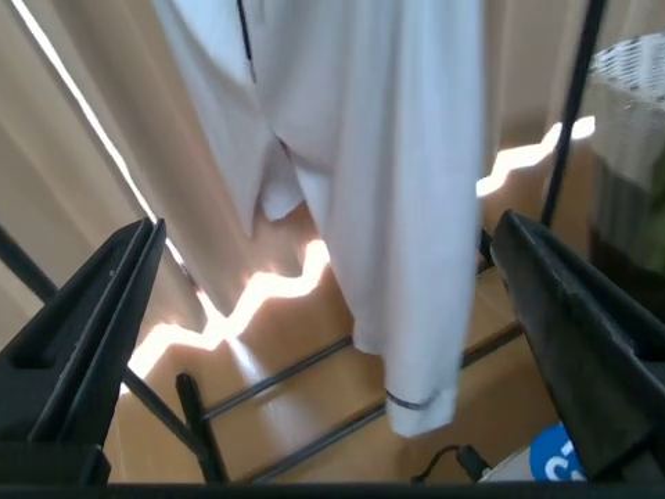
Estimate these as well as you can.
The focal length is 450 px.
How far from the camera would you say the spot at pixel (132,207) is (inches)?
28 inches
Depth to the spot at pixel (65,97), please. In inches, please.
23 inches
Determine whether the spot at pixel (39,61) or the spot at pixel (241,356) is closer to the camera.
the spot at pixel (39,61)
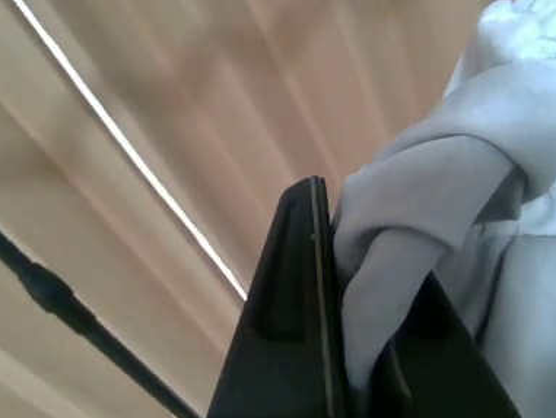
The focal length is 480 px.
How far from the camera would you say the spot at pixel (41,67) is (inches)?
25 inches
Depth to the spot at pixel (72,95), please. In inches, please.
26 inches
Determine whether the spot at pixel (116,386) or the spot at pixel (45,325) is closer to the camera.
the spot at pixel (45,325)
